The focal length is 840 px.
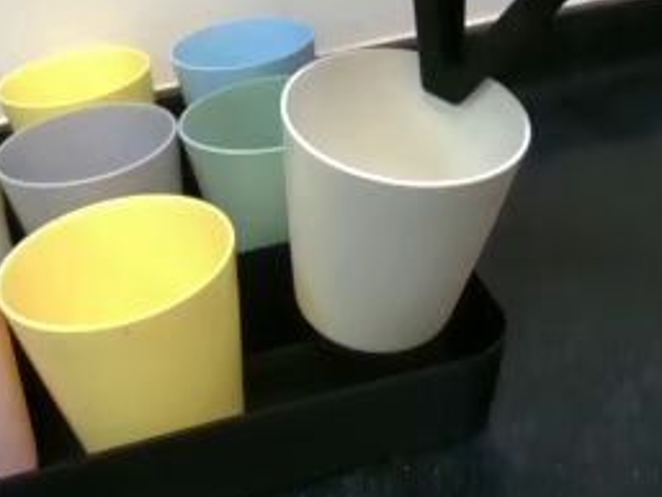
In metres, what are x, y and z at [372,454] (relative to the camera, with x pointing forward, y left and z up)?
(0.288, -0.014, -0.070)

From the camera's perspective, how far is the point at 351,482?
289mm

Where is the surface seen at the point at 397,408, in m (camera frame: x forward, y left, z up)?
(0.278, -0.022, -0.053)

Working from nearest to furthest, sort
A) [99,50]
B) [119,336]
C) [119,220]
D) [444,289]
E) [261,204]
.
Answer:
1. [119,336]
2. [444,289]
3. [119,220]
4. [261,204]
5. [99,50]

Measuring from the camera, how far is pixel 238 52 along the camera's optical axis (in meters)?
0.43

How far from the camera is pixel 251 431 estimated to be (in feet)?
0.87

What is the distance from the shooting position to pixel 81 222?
0.29 metres

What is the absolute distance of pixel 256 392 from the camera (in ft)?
1.08

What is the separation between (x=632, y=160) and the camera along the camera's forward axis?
0.45 m

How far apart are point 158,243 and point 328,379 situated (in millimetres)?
89

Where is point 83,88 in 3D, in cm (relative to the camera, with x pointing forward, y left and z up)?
(43.2, 12.8, 8.3)

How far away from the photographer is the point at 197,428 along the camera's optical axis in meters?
0.26

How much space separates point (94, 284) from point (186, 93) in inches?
5.64

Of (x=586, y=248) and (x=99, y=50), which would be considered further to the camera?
(x=99, y=50)

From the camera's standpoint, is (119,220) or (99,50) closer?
(119,220)

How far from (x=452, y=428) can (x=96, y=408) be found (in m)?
0.12

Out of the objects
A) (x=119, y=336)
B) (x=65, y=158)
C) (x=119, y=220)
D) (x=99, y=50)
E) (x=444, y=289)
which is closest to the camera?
(x=119, y=336)

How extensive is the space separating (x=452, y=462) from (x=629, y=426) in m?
0.07

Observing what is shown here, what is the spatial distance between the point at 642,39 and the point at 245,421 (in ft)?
1.32

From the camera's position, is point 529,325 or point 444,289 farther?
point 529,325

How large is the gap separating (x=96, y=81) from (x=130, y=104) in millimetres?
70

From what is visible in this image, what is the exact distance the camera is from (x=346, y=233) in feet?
0.80

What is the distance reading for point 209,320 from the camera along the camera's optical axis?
0.25 metres
